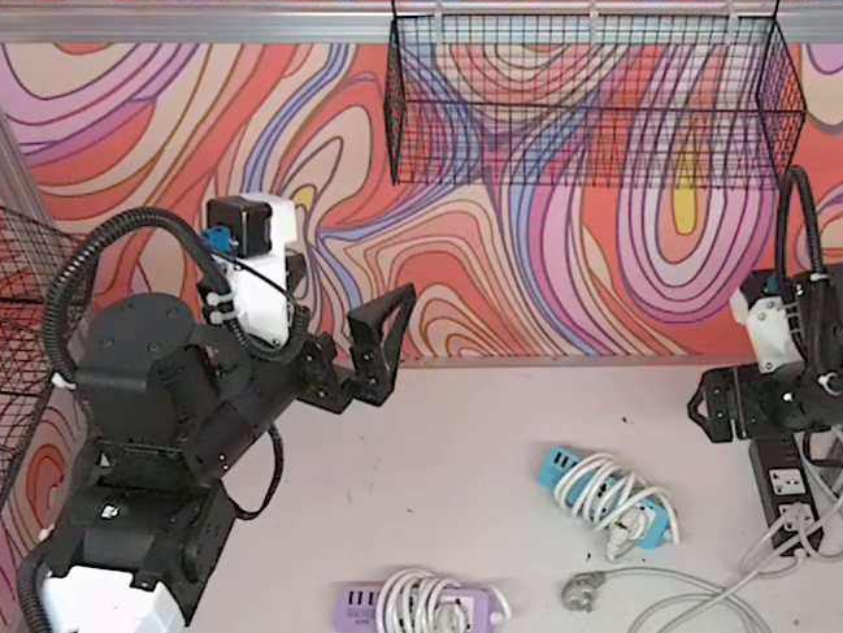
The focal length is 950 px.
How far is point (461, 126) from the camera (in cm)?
102.1
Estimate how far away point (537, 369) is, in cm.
125.3
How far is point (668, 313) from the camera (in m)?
1.21
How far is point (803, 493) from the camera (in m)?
1.06
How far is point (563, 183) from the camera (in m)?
1.09
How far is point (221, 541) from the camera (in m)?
0.56
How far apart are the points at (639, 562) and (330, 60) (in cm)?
61.1
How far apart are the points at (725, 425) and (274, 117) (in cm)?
57.4
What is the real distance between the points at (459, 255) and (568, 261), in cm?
13.2
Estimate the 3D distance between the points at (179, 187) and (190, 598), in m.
0.68
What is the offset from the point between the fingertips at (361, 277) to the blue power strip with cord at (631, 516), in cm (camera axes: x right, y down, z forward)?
23.2, 19.2, 31.0
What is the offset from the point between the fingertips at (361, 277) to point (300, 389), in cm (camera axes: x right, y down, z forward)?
-3.0, 8.5, -6.2
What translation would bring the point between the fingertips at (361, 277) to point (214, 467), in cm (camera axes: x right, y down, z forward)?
-7.0, 13.5, -11.2
